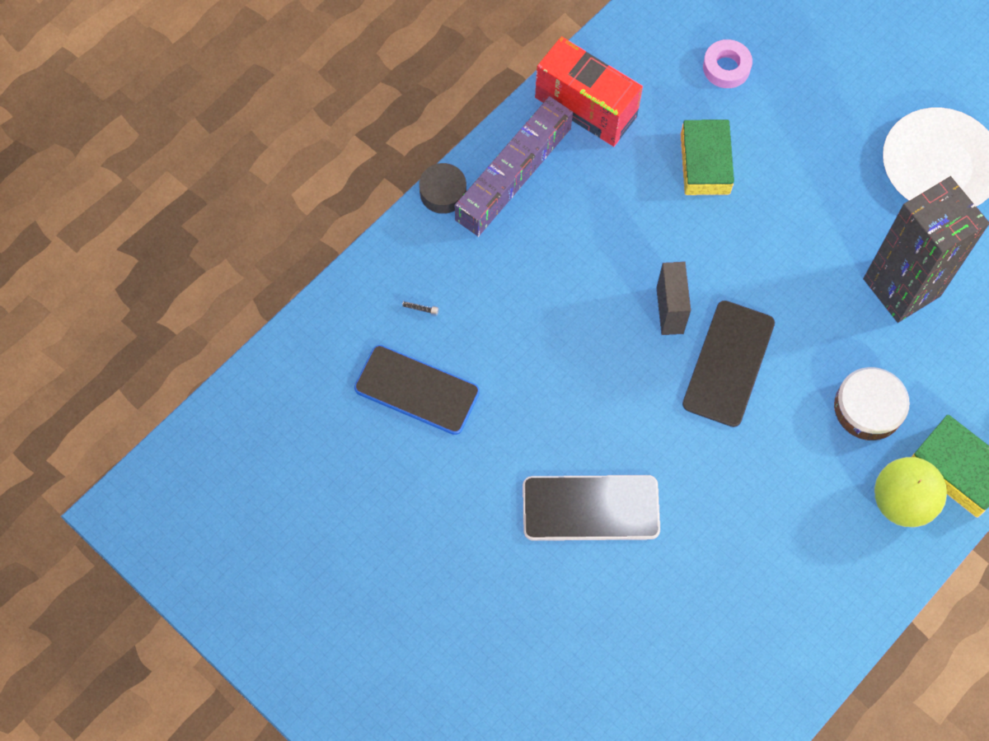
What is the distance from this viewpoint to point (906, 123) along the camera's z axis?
6.871 feet

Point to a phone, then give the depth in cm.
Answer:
[728, 363], 198.1 cm

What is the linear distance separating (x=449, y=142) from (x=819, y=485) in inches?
44.24

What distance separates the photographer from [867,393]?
1941 millimetres

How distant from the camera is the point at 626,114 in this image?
2051mm

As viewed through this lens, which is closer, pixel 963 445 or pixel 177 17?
pixel 963 445

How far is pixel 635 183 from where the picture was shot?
6.818 feet

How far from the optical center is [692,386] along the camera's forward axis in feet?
6.46

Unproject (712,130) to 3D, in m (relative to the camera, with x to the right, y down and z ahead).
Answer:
(0.279, -0.307, 2.066)

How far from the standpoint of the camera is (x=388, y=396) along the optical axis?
1962 mm

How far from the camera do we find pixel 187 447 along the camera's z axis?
76.58 inches

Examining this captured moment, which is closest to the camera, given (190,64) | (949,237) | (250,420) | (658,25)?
(949,237)

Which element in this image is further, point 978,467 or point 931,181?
point 931,181

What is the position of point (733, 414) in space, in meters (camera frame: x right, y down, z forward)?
(0.289, 0.053, 1.958)

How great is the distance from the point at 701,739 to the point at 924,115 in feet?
2.82

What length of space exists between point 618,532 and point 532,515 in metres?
0.10

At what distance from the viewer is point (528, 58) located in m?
2.87

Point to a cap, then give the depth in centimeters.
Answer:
(442, 187), 204.6 centimeters

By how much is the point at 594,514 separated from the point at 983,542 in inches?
36.55
